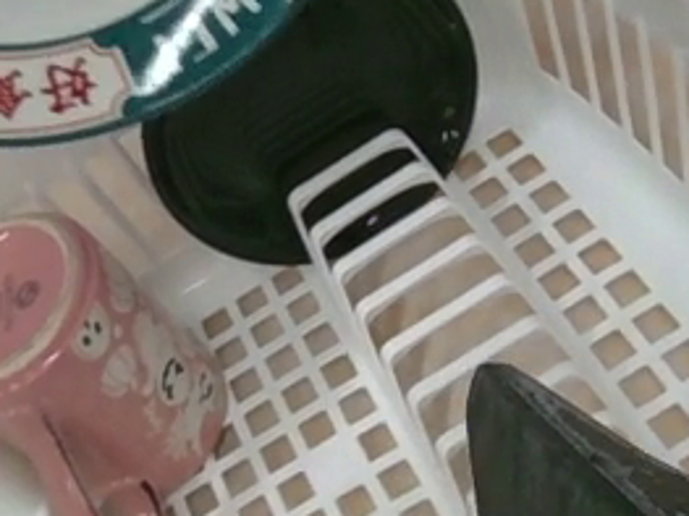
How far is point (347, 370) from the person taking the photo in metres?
0.504

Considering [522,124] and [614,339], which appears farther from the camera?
[522,124]

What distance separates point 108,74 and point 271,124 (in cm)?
18.1

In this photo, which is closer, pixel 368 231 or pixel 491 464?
pixel 491 464

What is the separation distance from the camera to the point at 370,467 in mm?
471

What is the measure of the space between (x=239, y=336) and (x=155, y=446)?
0.261ft

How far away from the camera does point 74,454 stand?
0.446 metres

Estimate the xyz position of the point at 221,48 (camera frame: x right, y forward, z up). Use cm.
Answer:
(-3.6, 31.9, 5.9)

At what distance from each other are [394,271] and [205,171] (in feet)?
0.300

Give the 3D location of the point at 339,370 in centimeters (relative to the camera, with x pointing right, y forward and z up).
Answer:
(-0.4, 50.5, -5.0)

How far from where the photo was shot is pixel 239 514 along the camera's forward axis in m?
0.481

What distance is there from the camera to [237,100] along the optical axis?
1.571 ft

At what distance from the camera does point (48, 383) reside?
41.6 centimetres

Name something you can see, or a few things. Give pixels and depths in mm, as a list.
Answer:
- dark plate (318, 106): 500 mm
- pink cup (69, 354): 416 mm

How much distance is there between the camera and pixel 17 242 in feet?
1.468

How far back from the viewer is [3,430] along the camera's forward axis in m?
0.427

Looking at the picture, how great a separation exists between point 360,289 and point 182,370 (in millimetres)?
84
